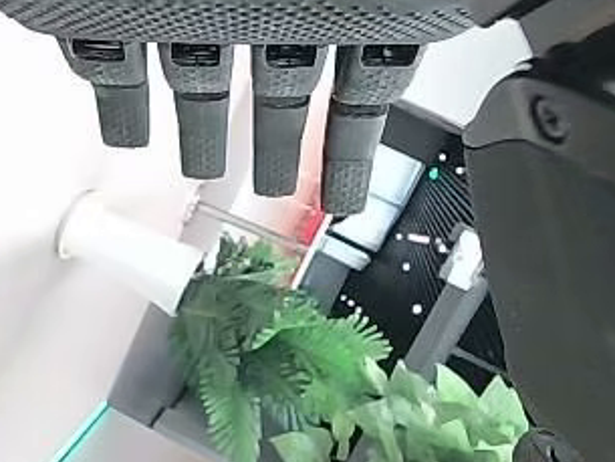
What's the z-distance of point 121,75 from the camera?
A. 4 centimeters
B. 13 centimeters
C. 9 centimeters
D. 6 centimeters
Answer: B
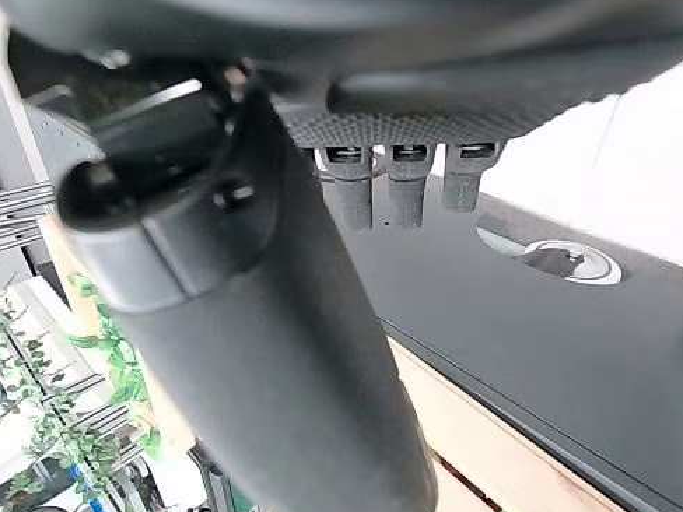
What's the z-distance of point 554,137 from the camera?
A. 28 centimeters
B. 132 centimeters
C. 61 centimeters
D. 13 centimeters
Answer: C
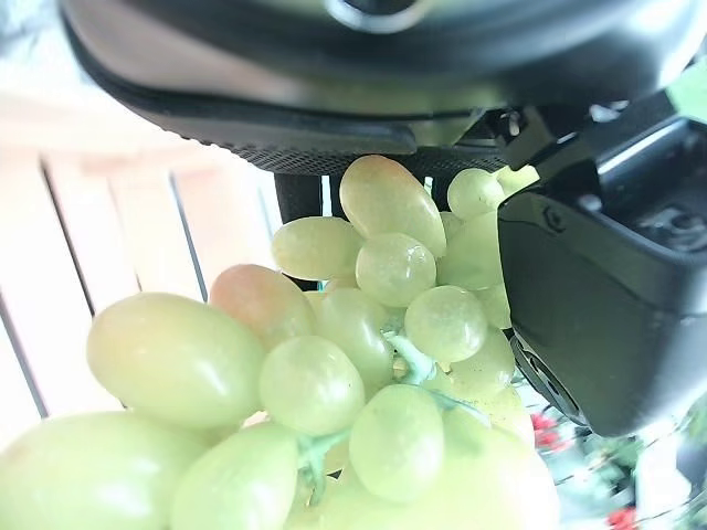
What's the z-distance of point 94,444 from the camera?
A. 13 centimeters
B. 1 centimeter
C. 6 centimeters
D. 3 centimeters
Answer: C
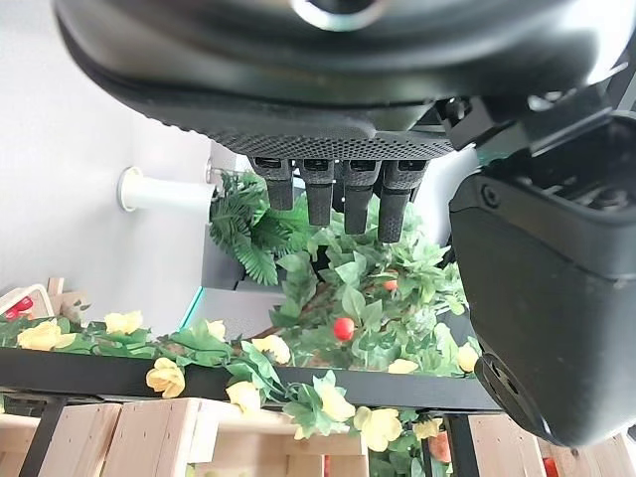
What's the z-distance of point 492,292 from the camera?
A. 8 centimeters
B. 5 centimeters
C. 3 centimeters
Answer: A
